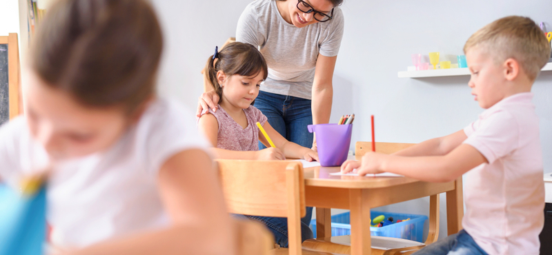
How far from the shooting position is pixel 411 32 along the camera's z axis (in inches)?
96.8

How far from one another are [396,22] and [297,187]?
1.89 metres

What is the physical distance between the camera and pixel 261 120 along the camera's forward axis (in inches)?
67.6

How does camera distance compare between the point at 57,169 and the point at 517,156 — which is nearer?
the point at 57,169

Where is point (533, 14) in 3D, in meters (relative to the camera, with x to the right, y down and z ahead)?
(1.28, -0.56, 2.14)

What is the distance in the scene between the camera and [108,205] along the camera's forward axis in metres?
0.44

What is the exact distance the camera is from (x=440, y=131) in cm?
243

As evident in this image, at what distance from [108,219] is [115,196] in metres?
0.03

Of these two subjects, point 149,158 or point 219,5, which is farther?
point 219,5

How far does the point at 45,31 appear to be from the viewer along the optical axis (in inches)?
13.4

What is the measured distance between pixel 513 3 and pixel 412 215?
1245mm

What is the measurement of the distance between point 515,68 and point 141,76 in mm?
837

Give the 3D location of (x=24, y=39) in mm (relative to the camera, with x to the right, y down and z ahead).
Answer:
(-1312, -459, 2250)

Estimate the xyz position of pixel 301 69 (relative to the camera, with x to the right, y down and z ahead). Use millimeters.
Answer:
(102, -236, 1746)

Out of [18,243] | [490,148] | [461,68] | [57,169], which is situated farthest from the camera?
[461,68]

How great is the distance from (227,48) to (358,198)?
86 cm

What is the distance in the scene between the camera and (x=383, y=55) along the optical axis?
8.38 ft

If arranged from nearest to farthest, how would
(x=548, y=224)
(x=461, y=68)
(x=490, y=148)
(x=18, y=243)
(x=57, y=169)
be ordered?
(x=18, y=243)
(x=57, y=169)
(x=490, y=148)
(x=548, y=224)
(x=461, y=68)

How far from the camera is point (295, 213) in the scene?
907 millimetres

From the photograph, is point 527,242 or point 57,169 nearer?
point 57,169

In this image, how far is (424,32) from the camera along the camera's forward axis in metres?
2.42

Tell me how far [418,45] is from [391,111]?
1.34 feet

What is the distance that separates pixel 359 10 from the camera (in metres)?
2.62
